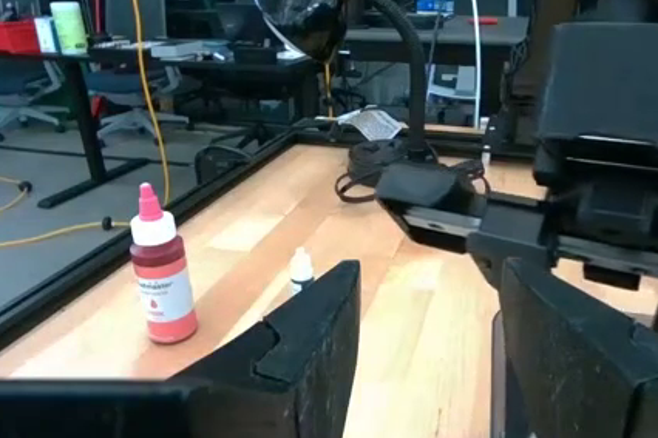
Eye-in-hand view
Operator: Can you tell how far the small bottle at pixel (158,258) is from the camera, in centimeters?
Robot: Around 34.0 centimeters.
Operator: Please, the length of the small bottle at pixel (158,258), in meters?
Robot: Around 0.118 meters.
